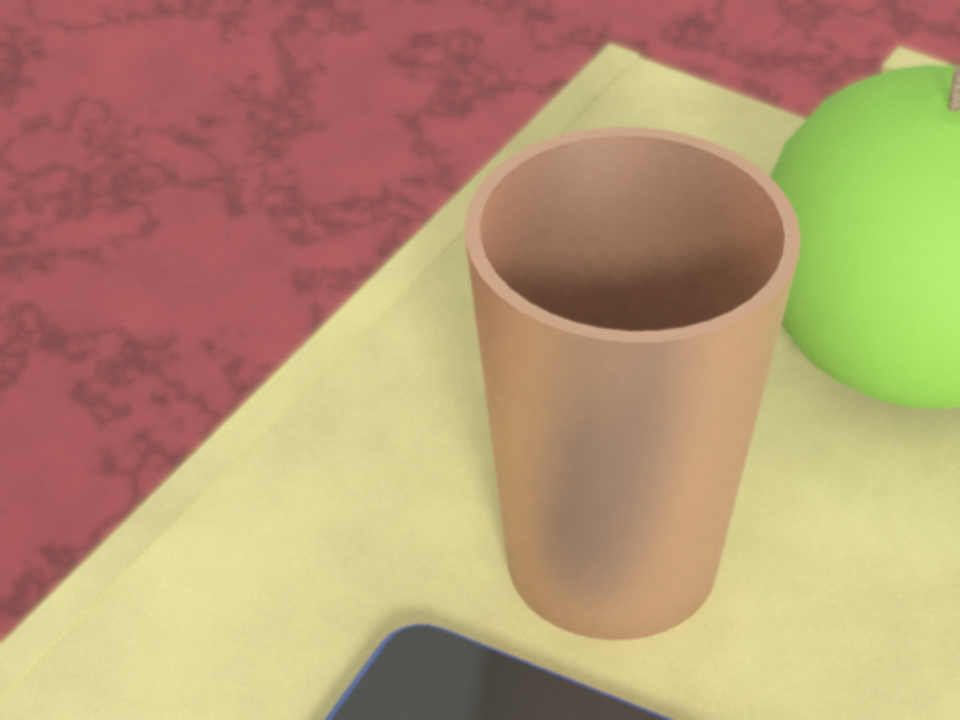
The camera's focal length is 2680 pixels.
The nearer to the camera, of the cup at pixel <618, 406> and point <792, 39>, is the cup at pixel <618, 406>.
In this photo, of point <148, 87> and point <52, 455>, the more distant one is point <148, 87>.
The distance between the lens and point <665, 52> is 2.59 metres.
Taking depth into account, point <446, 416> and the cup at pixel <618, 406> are 0.11 metres apart.
